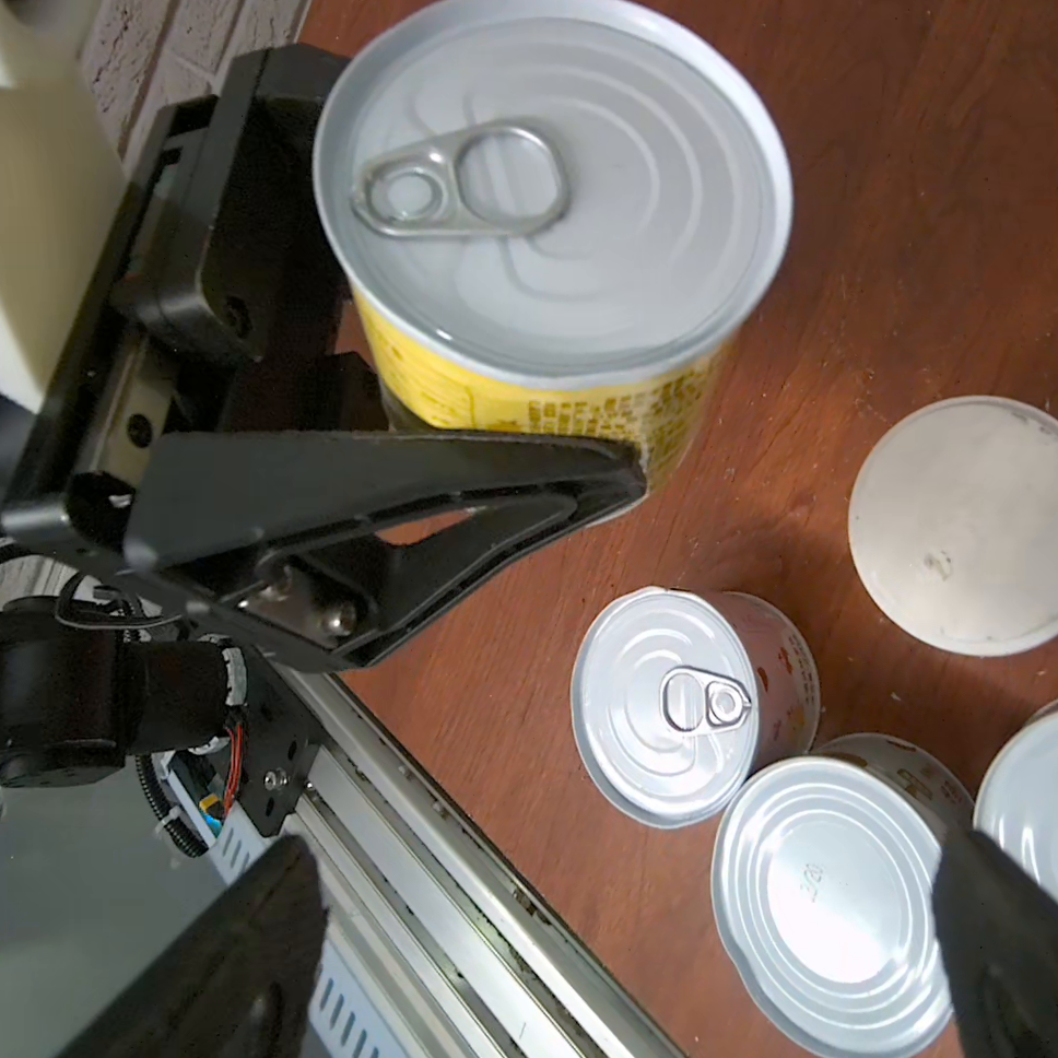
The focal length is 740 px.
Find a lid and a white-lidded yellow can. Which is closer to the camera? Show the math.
Lid: pixel (978, 494), depth ≈ 19.9 cm
White-lidded yellow can: pixel (549, 157), depth ≈ 11.8 cm
Compare the depths: 11.8 < 19.9
Closer to the camera: white-lidded yellow can
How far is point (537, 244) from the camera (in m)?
0.114
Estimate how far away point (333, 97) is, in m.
0.115
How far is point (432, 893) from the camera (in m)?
0.372
